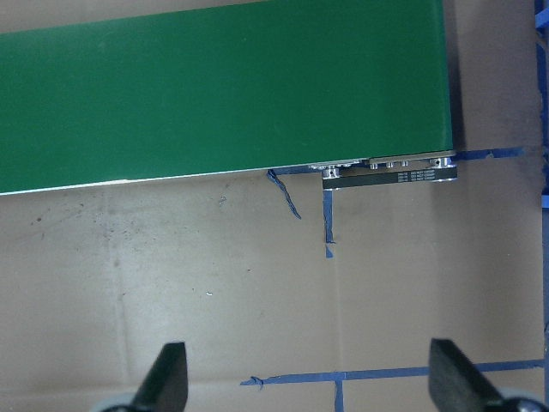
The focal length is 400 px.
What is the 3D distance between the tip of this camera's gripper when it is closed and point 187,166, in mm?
252

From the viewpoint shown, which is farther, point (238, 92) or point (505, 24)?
point (505, 24)

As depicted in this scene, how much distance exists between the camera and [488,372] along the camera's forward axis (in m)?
0.451

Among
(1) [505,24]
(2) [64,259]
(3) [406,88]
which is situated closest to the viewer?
(3) [406,88]

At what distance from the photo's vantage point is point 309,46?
0.364 metres

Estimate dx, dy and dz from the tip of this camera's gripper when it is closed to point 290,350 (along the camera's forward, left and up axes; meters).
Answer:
(0.297, -0.004, -0.108)

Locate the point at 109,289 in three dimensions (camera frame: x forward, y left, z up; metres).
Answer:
(0.461, 0.193, -0.097)

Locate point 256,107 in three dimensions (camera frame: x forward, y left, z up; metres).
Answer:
(0.370, 0.018, 0.091)

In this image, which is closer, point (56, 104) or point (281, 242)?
point (56, 104)

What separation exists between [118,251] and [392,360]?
0.336m

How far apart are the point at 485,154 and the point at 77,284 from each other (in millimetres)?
481

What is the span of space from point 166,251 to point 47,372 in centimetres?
20.8

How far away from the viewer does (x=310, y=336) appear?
0.455m

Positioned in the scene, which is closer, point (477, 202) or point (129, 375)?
point (477, 202)

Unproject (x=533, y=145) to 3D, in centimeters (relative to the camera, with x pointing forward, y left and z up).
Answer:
(43.0, -27.8, 6.5)

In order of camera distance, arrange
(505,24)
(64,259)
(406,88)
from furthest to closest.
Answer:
1. (64,259)
2. (505,24)
3. (406,88)

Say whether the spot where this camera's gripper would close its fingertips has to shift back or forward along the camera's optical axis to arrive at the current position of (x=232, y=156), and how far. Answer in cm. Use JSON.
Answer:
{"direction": "forward", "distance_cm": 21.1}

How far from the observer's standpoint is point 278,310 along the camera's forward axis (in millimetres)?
455

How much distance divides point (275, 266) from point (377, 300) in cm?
12.1

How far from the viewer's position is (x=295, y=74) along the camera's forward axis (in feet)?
1.202

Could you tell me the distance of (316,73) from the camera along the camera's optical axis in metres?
0.366

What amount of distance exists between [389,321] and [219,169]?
257 mm

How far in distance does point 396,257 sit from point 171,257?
0.253m

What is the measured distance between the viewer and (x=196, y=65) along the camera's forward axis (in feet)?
1.212

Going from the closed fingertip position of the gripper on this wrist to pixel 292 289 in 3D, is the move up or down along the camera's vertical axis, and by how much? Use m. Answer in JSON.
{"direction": "down", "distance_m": 0.037}

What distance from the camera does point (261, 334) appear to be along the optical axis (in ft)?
1.501

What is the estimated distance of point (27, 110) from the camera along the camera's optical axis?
380mm
